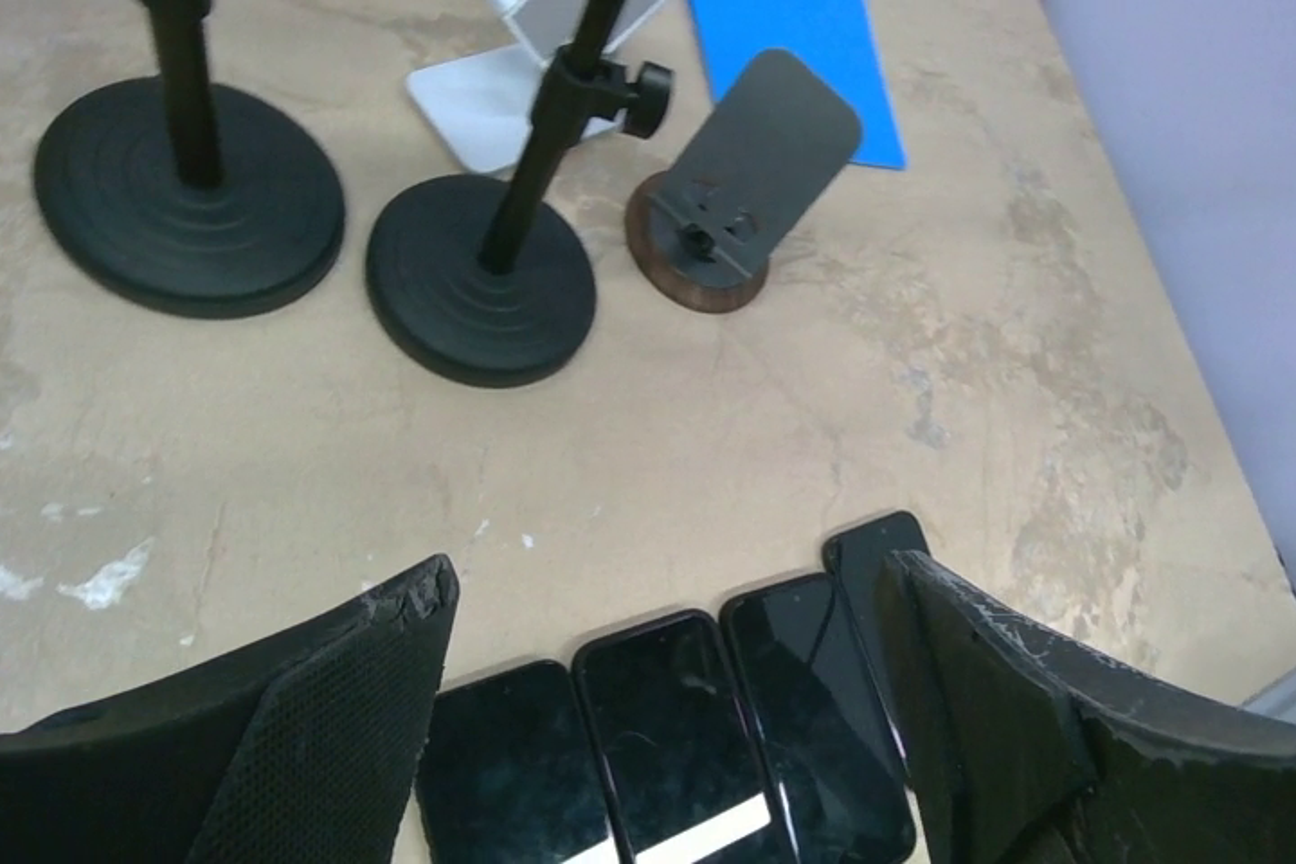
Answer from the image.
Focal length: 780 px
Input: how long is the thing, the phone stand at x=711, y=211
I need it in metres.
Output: 0.136
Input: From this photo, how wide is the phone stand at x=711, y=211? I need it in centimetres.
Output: 6.6
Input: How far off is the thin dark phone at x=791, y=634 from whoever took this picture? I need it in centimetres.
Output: 39.8
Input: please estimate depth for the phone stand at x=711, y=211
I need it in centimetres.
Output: 39.9
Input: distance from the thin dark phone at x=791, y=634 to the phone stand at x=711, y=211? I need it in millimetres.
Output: 222
